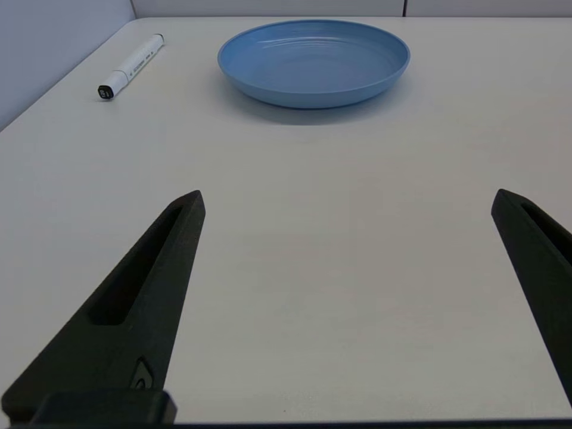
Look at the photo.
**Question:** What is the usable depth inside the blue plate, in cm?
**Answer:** 2

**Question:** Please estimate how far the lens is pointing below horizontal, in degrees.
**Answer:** 42

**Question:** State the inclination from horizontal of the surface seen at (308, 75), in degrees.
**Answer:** 1

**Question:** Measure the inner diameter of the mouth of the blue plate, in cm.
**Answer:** 19

